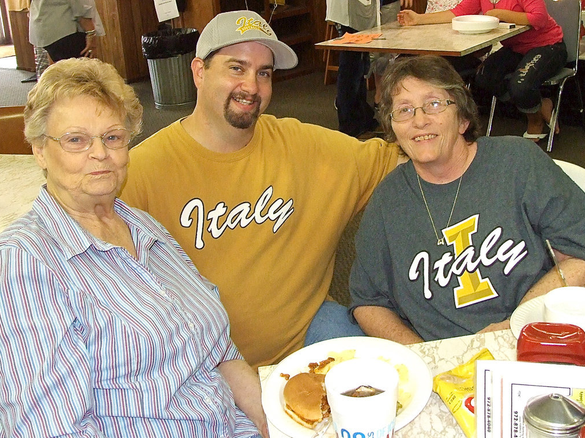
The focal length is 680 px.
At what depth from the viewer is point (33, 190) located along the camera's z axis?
2243 mm

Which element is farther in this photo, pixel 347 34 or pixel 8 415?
pixel 347 34

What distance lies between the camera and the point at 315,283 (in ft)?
6.44

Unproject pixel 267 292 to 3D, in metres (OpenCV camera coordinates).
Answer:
(-0.07, 0.20, 1.89)

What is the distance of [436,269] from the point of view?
1669 millimetres

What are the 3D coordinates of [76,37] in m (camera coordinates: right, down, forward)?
(-1.85, -1.56, 5.79)

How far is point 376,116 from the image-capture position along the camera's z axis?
5.62m

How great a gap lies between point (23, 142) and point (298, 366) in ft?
6.32

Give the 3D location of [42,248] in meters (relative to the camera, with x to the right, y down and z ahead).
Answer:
(-0.47, 0.06, 1.28)

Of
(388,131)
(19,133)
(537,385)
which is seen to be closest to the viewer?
(537,385)

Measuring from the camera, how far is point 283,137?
198cm

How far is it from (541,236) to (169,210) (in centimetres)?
95

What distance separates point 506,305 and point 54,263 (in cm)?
105

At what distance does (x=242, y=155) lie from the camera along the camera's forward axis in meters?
1.90

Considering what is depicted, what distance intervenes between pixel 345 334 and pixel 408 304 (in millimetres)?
260

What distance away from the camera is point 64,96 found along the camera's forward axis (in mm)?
1392

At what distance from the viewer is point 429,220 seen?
1.69m

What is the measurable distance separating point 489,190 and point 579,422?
0.93 meters

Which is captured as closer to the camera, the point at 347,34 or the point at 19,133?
the point at 19,133

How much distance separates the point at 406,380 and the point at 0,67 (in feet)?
30.8

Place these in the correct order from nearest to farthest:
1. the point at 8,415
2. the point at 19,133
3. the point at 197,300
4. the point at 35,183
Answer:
the point at 8,415 < the point at 197,300 < the point at 35,183 < the point at 19,133

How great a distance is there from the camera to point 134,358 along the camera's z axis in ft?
4.30

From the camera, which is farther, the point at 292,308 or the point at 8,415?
the point at 292,308
